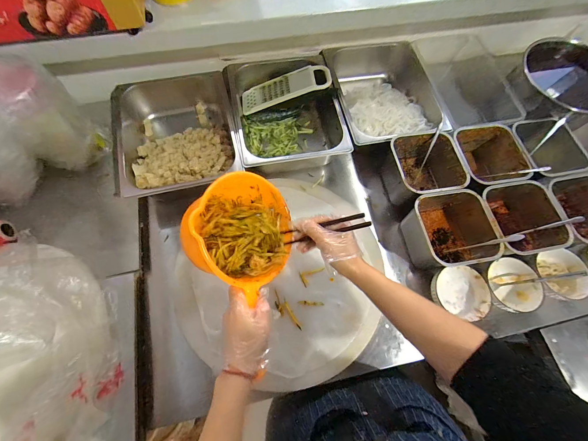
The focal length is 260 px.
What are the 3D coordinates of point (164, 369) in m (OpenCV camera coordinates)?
(-0.333, 0.383, 0.672)

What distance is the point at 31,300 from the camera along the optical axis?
40.5cm

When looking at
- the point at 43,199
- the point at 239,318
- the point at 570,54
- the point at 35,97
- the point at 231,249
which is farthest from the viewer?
the point at 570,54

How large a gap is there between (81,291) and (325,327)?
0.47 meters

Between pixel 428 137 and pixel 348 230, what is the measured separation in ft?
1.36

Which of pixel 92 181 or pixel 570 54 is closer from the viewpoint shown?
pixel 92 181

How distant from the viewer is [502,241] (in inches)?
20.83

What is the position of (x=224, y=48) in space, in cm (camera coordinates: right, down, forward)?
(-18.6, -45.7, 69.4)

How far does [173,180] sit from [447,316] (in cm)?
56.7

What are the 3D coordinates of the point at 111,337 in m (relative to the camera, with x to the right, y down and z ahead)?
(-0.346, 0.222, 0.496)

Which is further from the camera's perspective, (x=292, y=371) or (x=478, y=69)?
(x=478, y=69)

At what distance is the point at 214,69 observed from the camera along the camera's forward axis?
2.357 feet

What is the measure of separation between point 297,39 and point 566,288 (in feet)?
2.97

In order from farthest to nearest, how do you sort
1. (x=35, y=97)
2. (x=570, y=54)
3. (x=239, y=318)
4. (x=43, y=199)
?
1. (x=570, y=54)
2. (x=43, y=199)
3. (x=35, y=97)
4. (x=239, y=318)

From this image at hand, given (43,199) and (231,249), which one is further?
(43,199)

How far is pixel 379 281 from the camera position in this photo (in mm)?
382

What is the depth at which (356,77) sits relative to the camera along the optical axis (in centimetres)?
83.1

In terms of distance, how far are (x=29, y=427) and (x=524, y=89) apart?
49.40 inches

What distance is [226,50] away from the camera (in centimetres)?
70.0

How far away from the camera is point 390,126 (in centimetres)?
69.5

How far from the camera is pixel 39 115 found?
1.620ft

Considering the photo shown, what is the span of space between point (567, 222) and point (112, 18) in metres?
0.98

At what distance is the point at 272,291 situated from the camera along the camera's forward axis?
0.56 meters
